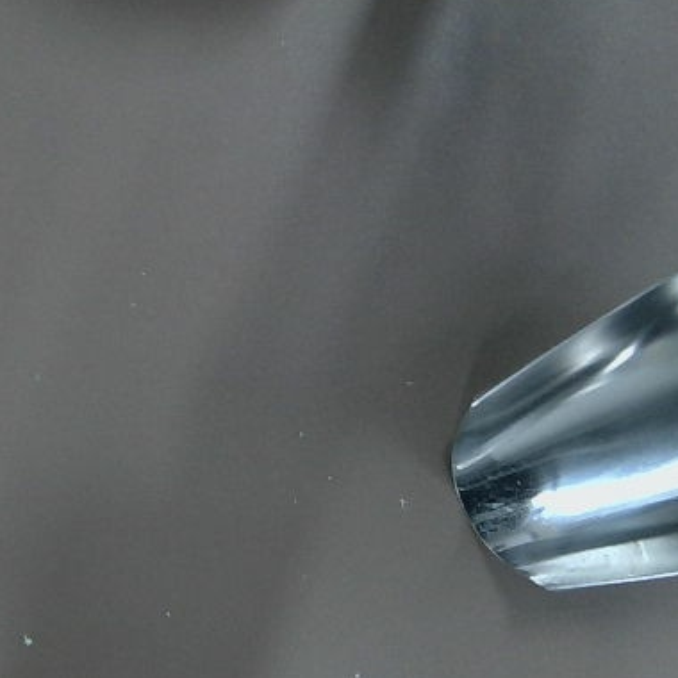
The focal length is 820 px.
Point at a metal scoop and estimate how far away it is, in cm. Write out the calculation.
Pixel: (666, 443)
Endpoints: (638, 297), (676, 573)
Apparent span = √((676 − 638)² + (573 − 297)²) = 279 px
True span ≈ 9.4 cm
Distance from the camera = focal length × true span ÷ apparent span = 820 × 9.4 ÷ 279 = 27.6 cm
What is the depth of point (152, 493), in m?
0.299
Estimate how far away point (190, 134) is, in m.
0.307
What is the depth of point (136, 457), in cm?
30.0
